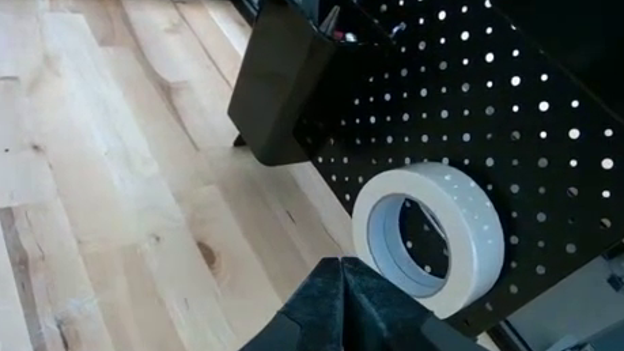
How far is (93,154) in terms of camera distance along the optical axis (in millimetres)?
384

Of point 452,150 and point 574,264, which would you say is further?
point 452,150

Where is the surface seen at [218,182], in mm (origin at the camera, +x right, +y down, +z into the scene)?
(-90, 7, 418)

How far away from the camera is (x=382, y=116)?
36.6cm

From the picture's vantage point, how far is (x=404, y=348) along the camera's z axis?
62 millimetres

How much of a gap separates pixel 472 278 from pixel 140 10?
0.519m

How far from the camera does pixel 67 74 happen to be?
441 mm

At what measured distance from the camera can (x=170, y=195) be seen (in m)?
0.386

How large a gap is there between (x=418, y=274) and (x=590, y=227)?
0.123 metres

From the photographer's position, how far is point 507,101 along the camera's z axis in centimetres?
29.8

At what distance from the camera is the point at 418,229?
0.349 m

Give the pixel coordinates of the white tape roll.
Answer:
(427,236)

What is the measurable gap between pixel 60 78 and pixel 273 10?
0.243m

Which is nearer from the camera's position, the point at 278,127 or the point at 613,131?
the point at 613,131

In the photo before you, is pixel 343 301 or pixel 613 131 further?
pixel 613 131

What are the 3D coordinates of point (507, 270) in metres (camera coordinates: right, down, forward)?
(0.136, 0.066, 0.306)

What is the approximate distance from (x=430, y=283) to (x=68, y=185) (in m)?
0.298

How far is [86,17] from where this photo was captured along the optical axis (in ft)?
1.704

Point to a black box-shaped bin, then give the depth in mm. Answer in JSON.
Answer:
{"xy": [283, 79], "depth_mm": 344}
